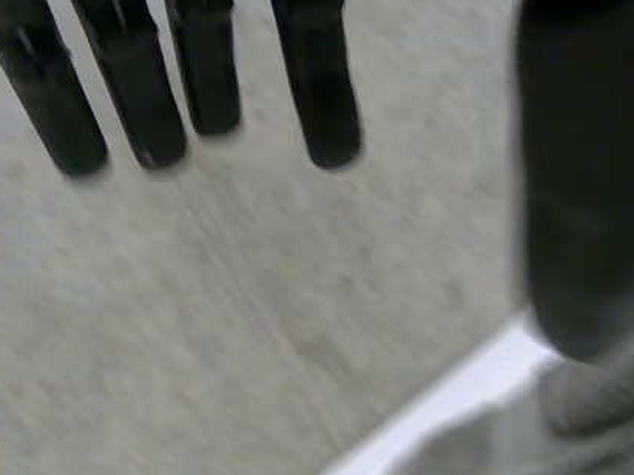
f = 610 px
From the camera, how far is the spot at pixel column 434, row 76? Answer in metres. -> 0.756
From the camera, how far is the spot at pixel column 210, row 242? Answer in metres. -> 0.603
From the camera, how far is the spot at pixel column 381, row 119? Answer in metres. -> 0.713
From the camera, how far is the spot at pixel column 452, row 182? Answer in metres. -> 0.734
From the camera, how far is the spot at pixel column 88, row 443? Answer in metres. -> 0.523
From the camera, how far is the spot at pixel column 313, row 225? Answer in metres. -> 0.650
